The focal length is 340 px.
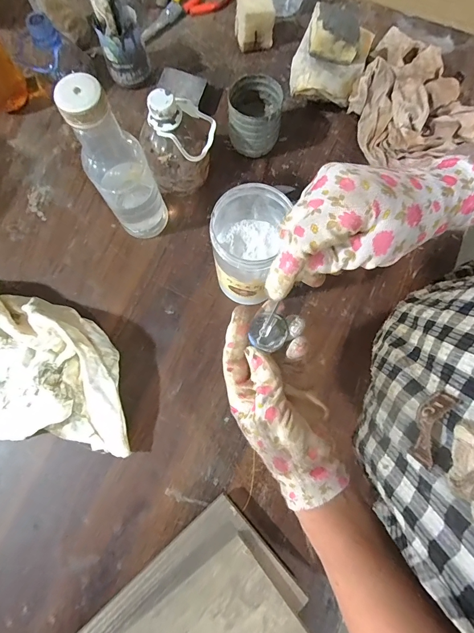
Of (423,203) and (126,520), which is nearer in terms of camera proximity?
(423,203)

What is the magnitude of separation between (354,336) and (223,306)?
17.7 cm

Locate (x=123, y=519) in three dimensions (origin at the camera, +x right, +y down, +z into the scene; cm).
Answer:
(-13.2, 23.5, 39.4)

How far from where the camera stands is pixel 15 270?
45.5 cm

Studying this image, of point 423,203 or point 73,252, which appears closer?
point 423,203

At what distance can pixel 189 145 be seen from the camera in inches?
16.33

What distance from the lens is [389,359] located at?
0.300 metres

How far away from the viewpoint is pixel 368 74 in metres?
0.458

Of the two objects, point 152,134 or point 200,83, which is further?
point 200,83

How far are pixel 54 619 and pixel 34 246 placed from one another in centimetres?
44.5

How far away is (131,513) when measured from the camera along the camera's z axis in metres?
0.396

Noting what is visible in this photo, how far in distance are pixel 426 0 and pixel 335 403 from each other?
1.301 m

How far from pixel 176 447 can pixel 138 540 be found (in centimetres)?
10.7

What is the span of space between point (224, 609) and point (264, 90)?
61.1 centimetres

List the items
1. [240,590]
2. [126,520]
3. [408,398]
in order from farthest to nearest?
[126,520] > [240,590] > [408,398]

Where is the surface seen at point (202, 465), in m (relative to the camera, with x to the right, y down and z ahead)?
(-0.041, 0.179, 0.408)

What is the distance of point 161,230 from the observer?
1.547ft

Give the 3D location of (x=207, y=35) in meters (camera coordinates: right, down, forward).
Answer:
(-0.046, -0.444, 0.536)

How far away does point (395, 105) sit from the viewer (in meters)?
0.462

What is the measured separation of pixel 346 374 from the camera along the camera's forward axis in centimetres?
43.4

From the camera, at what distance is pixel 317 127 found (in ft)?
1.641

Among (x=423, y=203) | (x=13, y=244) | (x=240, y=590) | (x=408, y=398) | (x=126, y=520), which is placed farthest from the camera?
(x=13, y=244)

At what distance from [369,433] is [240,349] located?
132mm
